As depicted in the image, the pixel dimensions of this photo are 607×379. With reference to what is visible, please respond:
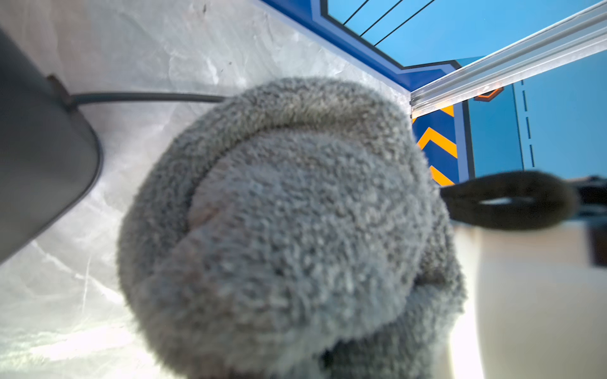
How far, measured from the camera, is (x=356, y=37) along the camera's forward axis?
33.9 centimetres

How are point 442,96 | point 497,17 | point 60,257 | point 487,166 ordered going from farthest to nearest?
1. point 442,96
2. point 487,166
3. point 497,17
4. point 60,257

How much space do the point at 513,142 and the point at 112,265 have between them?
1.862ft

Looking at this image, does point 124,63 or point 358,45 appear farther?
point 358,45

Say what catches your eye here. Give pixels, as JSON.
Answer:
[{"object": "grey fluffy cloth", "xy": [289, 230]}]

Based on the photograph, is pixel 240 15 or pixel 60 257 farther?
pixel 240 15

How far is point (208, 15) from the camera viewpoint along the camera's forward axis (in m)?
0.224

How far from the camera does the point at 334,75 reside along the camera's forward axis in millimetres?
318

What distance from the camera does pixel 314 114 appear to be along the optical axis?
6.3 centimetres

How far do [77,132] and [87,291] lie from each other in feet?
0.357

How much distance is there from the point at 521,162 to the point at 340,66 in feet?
1.110

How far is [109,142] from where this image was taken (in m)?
0.169

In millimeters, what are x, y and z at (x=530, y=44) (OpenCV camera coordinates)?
(364, -206, 330)

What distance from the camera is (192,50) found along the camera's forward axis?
0.693 feet

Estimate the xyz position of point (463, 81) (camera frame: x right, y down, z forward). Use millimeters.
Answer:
(315, -187, 402)

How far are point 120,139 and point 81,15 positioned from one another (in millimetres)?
95

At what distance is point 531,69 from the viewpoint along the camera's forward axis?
342mm

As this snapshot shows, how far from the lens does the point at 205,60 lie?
8.56 inches
